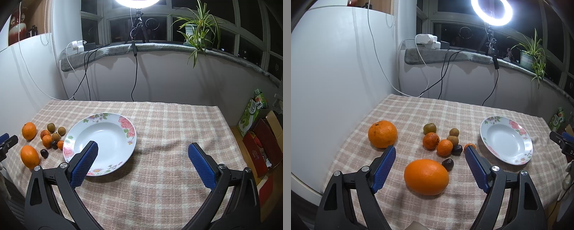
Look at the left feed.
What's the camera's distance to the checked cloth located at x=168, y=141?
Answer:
Around 24.6 centimeters.
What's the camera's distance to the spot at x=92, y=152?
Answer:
Around 9.1 centimeters.
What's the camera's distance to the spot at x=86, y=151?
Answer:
Around 8.4 centimeters.
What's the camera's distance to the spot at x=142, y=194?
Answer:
Around 15.1 centimeters.
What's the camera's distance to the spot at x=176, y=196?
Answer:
Around 14.2 centimeters.
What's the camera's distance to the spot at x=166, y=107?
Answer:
Around 36.1 centimeters.
